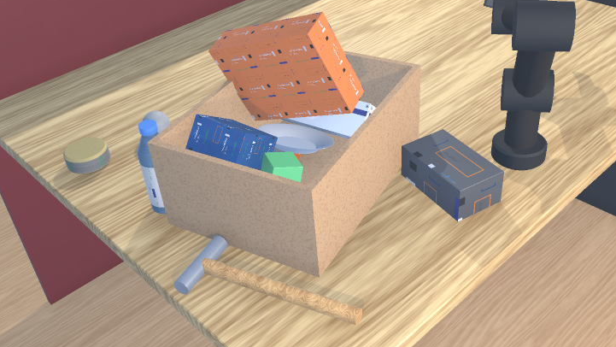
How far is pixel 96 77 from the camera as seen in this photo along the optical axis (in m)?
1.62

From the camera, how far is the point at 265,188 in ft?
3.19

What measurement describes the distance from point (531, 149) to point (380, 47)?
56.5cm

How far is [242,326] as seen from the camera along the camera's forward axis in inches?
37.73

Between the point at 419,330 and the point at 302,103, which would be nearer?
the point at 419,330

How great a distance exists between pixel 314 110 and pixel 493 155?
0.35 metres

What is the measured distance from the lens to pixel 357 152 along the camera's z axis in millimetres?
1035

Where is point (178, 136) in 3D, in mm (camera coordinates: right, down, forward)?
(-215, -62, 1101)

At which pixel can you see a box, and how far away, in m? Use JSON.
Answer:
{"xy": [452, 174], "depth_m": 1.099}

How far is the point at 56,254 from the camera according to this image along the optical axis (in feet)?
6.06

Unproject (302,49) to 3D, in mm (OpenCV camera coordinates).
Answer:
(-8, -197, 1061)

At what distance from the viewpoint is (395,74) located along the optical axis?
1.22 m

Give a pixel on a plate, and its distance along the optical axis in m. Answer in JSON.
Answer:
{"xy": [297, 138], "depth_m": 1.264}

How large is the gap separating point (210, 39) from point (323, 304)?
100.0 cm

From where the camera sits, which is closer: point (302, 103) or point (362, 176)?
point (362, 176)

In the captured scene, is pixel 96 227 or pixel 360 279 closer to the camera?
pixel 360 279

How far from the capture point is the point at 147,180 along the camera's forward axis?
1.14 metres

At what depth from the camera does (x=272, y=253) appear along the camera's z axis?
1.05 meters

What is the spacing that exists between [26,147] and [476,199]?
3.010ft
